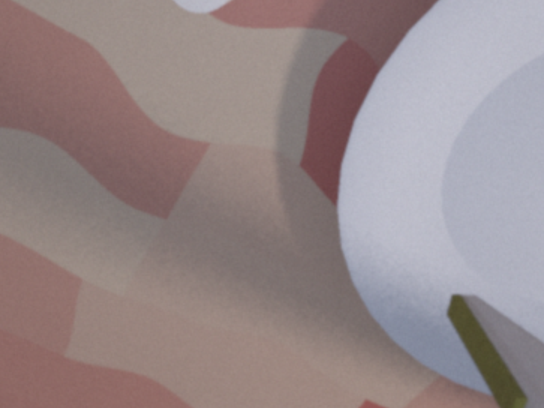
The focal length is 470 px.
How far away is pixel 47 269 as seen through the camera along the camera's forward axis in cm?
25.8

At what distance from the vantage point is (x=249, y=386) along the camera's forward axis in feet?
0.961

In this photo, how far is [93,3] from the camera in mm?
195

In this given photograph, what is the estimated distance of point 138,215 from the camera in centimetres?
24.2

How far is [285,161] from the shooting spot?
0.228m

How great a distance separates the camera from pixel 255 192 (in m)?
0.236

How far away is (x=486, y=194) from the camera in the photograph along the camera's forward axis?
231 millimetres

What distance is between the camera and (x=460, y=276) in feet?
0.816

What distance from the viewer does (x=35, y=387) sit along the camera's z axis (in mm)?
299
